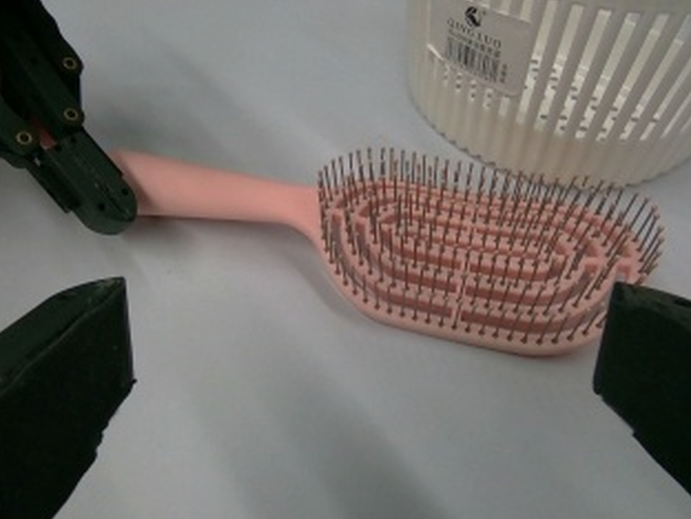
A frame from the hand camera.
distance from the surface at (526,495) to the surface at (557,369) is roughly 4.5cm
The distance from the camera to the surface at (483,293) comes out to 18.0cm.
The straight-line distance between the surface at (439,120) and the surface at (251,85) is 11.8cm.
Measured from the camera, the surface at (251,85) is 28.5cm away.
